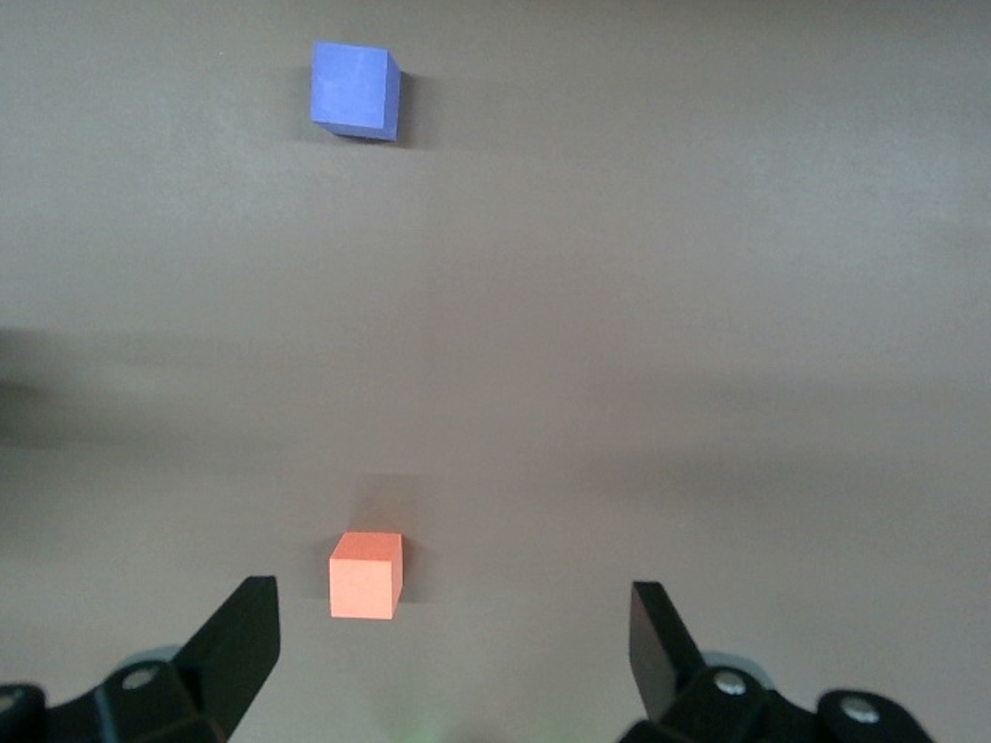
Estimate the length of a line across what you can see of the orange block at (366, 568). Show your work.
True size ≈ 8.4 cm
Edge pixels: (366, 531), (366, 618)
Size in the image = 618 − 531 = 87 px
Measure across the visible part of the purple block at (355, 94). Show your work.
True size ≈ 7.0 cm
Edge pixels: (351, 136), (360, 45)
Size in the image = √((360 − 351)² + (136 − 45)²) = 91 px
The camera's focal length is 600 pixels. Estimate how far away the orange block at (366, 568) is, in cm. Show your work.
Distance = focal length × true size ÷ size in the image = 600 × 8.4 ÷ 87 = 57.9 cm
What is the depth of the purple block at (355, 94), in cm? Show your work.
Distance = focal length × true size ÷ size in the image = 600 × 7.0 ÷ 91 = 46.2 cm
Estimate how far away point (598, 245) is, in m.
0.563
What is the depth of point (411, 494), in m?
0.619
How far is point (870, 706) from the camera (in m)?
0.094
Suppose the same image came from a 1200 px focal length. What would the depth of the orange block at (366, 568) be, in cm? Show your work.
Distance = focal length × true size ÷ size in the image = 1200 × 8.4 ÷ 87 = 115.9 cm
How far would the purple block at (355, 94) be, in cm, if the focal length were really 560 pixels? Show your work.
Distance = focal length × true size ÷ size in the image = 560 × 7.0 ÷ 91 = 43.1 cm
